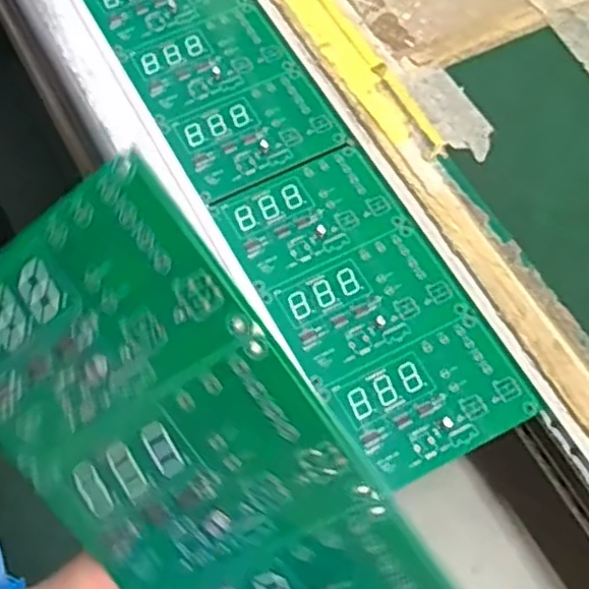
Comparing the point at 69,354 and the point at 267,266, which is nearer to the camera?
the point at 69,354

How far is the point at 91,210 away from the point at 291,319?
243mm

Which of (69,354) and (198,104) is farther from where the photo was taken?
(198,104)

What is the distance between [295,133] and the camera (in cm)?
52.8

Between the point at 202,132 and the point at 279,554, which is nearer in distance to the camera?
the point at 279,554

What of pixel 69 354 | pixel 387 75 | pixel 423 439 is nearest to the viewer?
pixel 69 354

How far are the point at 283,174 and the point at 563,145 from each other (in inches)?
8.10

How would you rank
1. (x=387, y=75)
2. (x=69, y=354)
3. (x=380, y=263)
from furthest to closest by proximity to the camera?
1. (x=387, y=75)
2. (x=380, y=263)
3. (x=69, y=354)

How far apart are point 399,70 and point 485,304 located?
0.196 metres

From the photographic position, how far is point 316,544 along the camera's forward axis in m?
0.267

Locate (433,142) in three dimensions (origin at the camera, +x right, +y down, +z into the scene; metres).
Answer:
(0.097, -0.108, 0.520)

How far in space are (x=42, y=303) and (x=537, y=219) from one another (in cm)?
37.6

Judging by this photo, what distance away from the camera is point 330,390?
0.449 meters

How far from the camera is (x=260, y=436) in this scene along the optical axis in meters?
0.256

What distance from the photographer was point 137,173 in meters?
0.232

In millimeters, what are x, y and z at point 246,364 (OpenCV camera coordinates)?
(-18, 25, 248)

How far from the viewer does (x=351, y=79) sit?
1.784 feet

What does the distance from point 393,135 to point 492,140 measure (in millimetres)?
73

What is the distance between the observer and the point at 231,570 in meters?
0.276

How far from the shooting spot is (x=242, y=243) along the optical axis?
487 mm

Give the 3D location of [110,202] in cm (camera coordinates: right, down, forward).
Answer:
(-6.4, -3.2, 23.6)

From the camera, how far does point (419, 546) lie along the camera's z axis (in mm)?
264

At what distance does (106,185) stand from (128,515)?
0.135 meters
